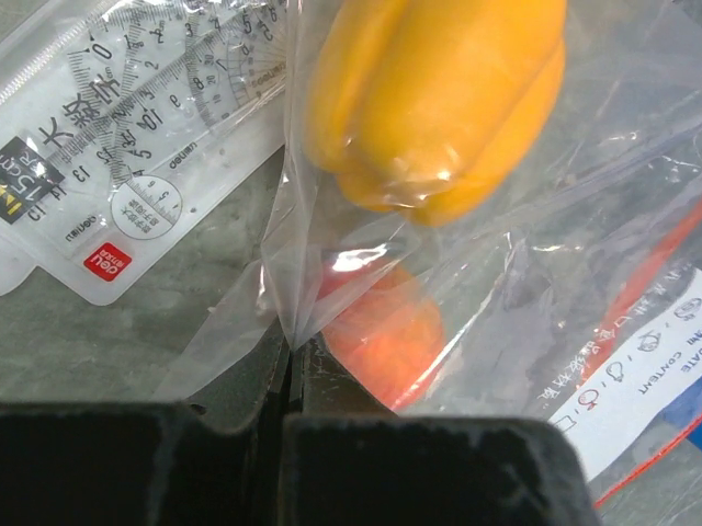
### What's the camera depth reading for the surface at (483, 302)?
242 millimeters.

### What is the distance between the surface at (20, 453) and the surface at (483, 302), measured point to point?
229 millimeters.

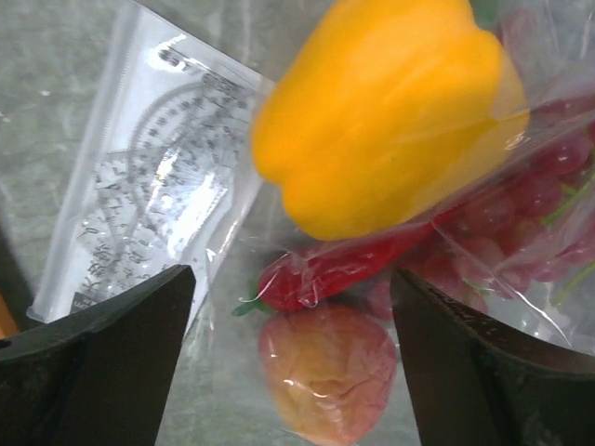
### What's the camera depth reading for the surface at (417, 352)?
110 millimeters.

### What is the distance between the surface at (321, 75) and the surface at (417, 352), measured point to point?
81 millimeters.

